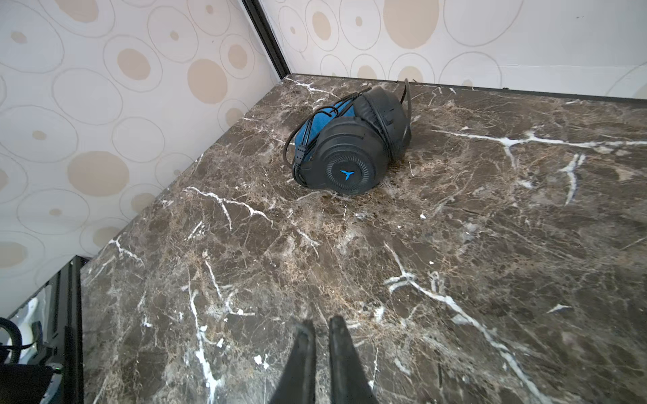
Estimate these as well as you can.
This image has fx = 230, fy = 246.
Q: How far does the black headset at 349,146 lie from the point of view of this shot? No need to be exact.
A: 27 cm.
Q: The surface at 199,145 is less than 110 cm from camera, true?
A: Yep.
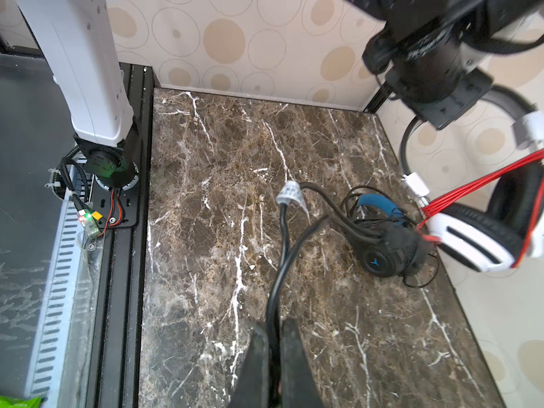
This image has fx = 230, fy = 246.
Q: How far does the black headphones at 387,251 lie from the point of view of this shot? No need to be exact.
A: 46 cm.
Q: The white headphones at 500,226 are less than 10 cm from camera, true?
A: Nope.
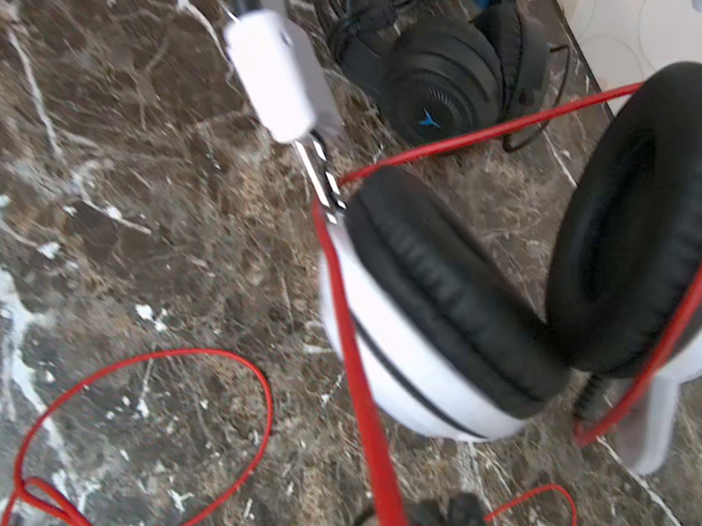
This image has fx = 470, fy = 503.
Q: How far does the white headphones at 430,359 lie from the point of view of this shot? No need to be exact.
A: 14 cm.
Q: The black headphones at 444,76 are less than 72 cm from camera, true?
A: Yep.
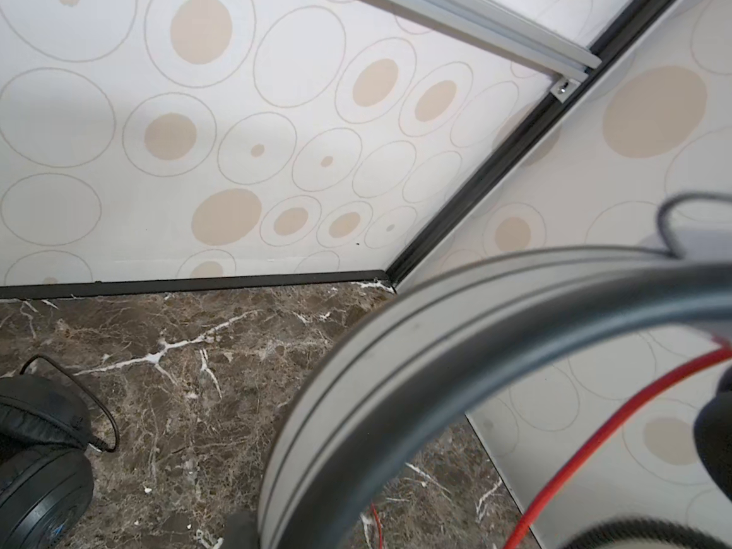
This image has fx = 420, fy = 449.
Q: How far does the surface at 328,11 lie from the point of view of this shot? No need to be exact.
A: 43 cm.
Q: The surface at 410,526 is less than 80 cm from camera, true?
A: Yep.
